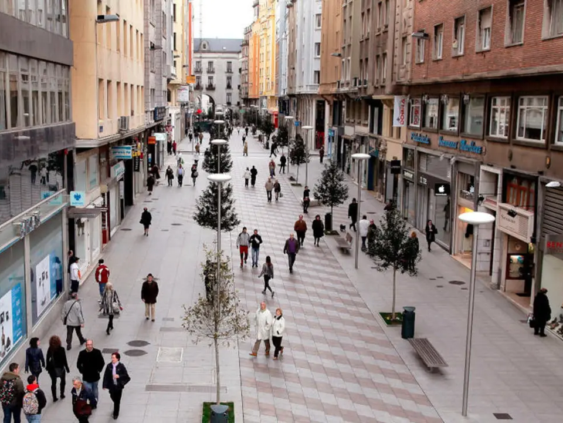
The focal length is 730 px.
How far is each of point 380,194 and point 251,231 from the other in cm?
1355

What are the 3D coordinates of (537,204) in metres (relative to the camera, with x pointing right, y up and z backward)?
(7.70, 0.22, -21.94)

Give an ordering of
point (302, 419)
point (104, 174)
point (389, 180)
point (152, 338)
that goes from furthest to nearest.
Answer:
point (389, 180) → point (104, 174) → point (152, 338) → point (302, 419)

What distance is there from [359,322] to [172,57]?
5721cm

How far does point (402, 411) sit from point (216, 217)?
1526cm

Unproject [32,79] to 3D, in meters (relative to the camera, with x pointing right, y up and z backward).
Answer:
(-6.34, 3.35, -18.38)

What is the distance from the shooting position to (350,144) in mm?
58681

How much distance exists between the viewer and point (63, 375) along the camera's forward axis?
15.0 m

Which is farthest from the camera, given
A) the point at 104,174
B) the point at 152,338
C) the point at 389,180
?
the point at 389,180

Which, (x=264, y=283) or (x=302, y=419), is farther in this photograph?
(x=264, y=283)

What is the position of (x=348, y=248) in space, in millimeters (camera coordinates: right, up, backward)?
(2855, -1560, -30904)

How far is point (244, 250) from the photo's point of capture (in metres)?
27.2

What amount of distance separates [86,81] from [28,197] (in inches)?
331

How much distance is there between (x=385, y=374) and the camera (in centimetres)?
1708

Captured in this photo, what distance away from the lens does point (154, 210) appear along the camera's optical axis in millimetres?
40775

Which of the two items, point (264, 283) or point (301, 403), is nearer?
point (301, 403)

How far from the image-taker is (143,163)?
5043cm

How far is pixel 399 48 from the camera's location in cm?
3788

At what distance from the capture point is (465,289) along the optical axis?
25142mm

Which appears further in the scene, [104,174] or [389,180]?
[389,180]

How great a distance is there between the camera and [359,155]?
2833 cm

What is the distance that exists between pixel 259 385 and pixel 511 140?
13.0 metres

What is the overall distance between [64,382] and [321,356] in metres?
6.35
